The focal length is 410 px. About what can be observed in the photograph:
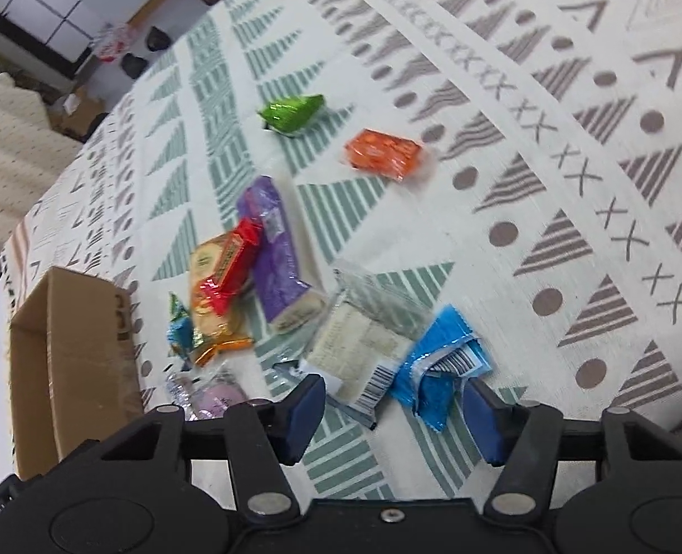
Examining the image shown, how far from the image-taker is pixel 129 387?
1.138 feet

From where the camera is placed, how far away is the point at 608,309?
0.624 feet

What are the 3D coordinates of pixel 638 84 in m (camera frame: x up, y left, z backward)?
(0.130, -0.191, -0.201)

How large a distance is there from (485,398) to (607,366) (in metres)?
0.13

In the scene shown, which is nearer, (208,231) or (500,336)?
(500,336)

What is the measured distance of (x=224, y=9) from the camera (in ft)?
1.75

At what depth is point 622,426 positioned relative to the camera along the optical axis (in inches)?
2.74

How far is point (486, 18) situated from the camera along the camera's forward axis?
11.19 inches

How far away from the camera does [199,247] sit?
0.33 metres

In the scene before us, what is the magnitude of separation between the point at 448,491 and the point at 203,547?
200 millimetres

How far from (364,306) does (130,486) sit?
0.19 meters

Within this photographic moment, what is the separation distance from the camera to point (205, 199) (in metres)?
0.39

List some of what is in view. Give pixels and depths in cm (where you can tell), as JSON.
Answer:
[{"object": "blue wrapper", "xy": [439, 363], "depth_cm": 22.2}, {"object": "clear packet", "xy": [358, 343]}]

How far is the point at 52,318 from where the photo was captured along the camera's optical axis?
30.2 centimetres

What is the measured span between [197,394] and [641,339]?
30.4 centimetres

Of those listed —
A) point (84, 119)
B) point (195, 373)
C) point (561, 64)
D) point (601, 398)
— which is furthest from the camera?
point (84, 119)

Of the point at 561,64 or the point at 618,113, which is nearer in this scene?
the point at 618,113

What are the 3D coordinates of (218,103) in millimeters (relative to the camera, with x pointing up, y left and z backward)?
(199, 146, -438)
